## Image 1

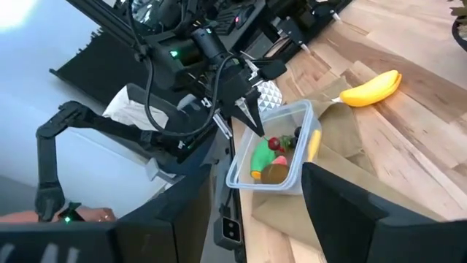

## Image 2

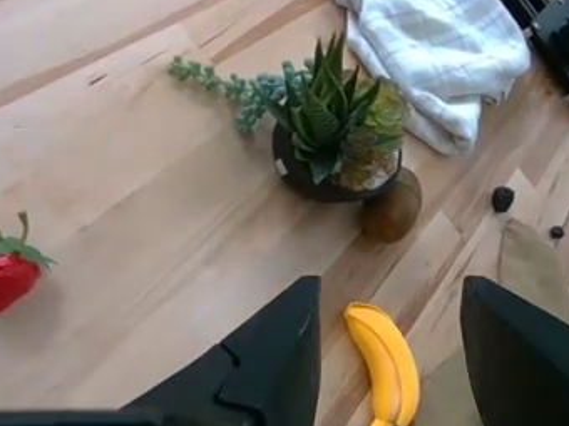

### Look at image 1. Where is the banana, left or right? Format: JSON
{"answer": "right"}

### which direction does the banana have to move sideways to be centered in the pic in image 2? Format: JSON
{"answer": "left"}

